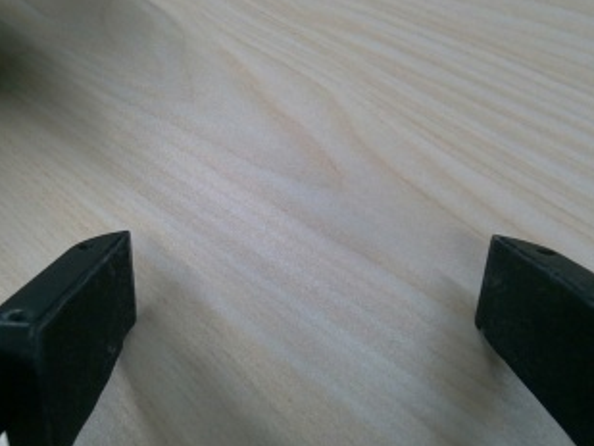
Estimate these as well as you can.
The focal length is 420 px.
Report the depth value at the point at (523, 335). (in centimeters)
That's 7.6 cm.
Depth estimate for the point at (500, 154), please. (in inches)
That's 5.1 in.
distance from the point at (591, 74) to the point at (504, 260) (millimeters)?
108 mm
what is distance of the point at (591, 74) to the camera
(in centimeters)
Close to 14.9 cm.
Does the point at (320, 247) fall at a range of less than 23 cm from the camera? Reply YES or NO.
YES.
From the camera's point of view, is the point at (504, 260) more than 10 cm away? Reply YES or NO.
NO.
